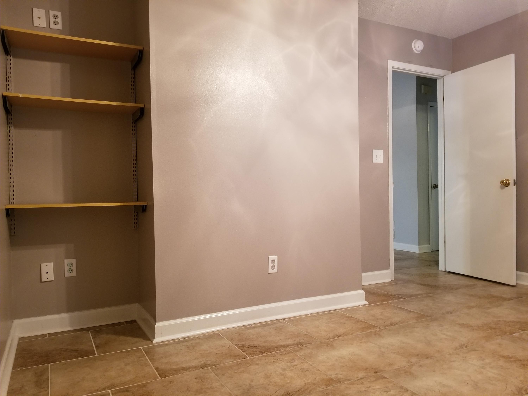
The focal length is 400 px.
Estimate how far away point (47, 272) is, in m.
2.524
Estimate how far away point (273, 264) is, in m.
2.714
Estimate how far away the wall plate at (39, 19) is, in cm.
250.2
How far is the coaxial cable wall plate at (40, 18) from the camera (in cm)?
250.2
